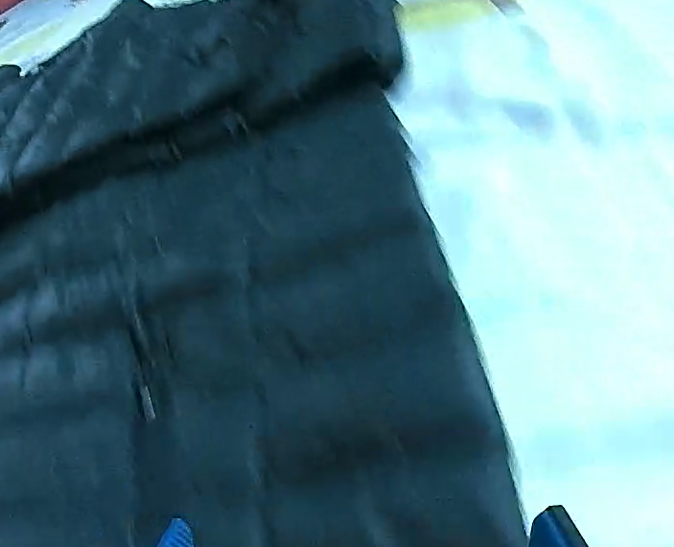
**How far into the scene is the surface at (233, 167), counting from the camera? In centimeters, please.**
I'd say 26 cm.

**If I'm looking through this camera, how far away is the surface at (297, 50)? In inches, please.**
It's 12 in away.

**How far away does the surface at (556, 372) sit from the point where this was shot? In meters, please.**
The surface at (556, 372) sits about 0.16 m away.

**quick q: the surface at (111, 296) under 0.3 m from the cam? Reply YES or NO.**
YES

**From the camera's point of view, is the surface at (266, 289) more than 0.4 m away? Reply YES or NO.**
NO

